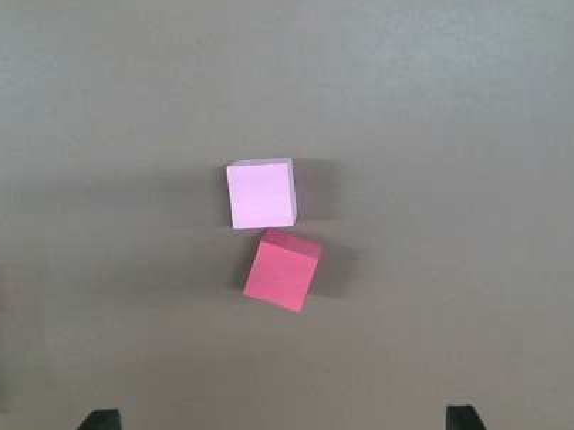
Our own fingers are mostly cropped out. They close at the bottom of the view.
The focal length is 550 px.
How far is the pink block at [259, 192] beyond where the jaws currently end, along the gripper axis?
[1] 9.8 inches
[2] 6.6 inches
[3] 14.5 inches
[3]
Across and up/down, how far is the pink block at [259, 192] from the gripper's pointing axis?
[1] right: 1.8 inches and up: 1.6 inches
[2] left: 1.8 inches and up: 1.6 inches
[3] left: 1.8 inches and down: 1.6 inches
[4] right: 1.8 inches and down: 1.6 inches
[2]
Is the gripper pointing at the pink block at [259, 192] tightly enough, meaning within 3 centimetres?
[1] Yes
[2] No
[2]
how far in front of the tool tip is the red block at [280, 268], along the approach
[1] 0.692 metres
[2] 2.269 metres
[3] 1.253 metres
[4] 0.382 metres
[4]
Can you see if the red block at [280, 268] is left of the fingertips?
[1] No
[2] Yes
[2]
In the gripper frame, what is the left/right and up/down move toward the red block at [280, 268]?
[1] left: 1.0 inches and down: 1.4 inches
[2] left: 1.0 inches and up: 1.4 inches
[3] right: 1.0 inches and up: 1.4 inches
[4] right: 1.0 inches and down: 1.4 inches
[1]
